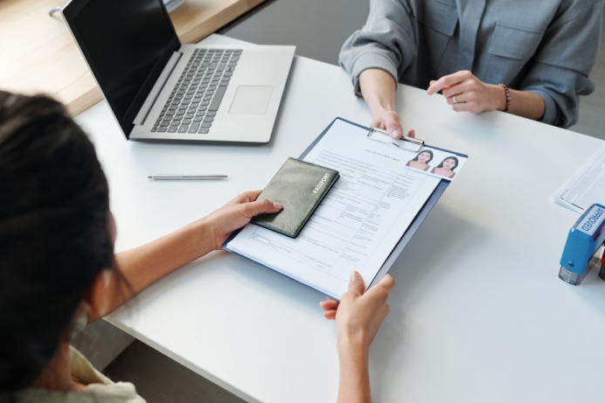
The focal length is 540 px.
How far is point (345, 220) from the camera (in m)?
0.81
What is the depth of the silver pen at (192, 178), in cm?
94.7
